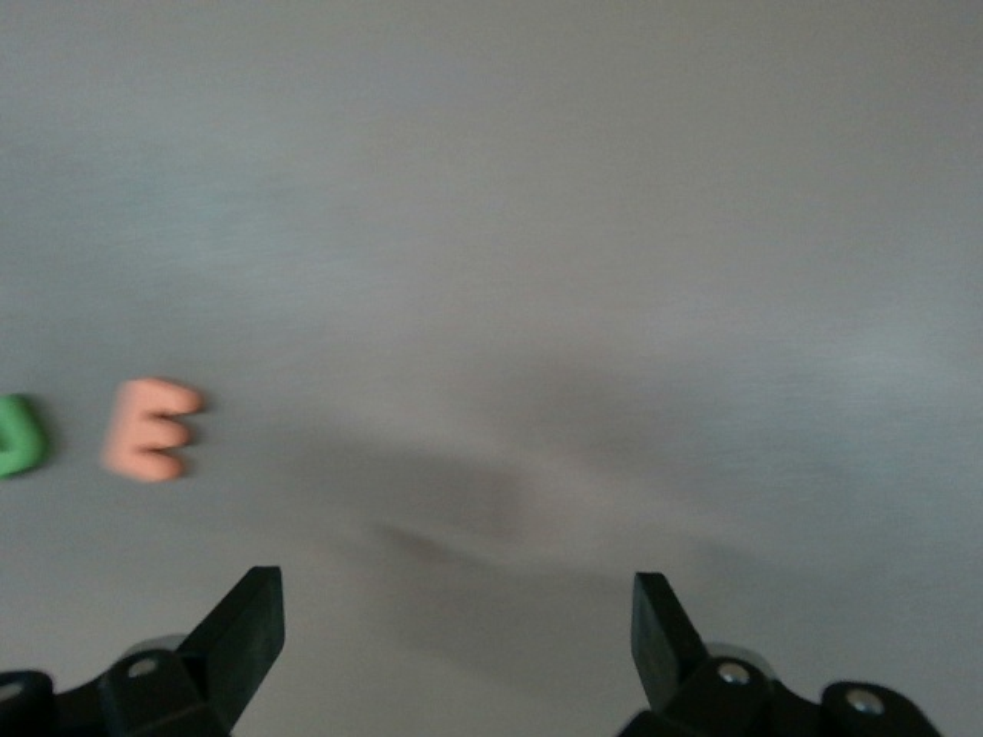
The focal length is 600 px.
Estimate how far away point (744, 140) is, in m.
0.194
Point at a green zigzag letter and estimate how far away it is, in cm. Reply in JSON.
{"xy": [22, 436], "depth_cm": 19.7}
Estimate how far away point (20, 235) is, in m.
0.198
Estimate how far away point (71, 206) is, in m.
0.197
